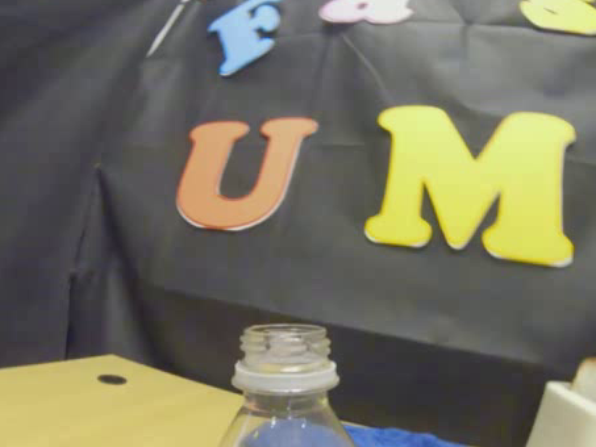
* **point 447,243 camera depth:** 75 cm
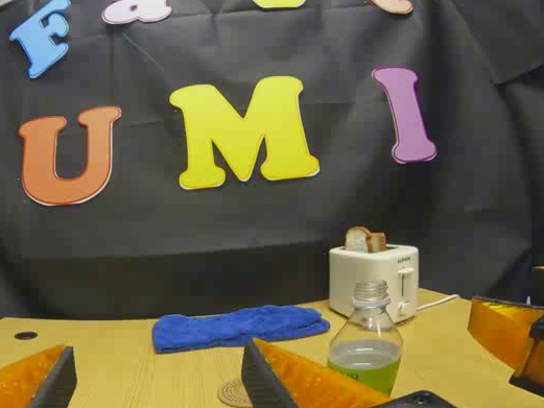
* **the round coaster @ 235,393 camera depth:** 36 cm
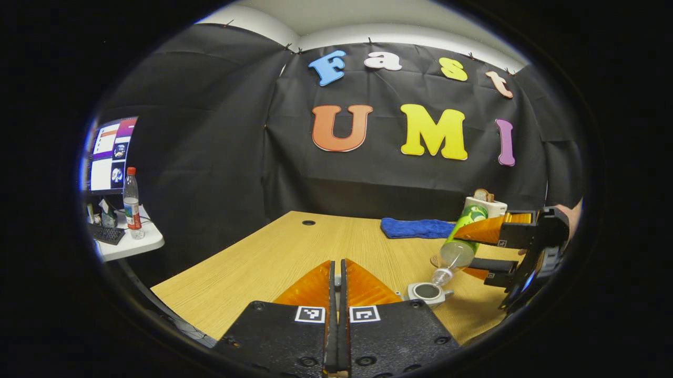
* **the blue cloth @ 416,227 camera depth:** 55 cm
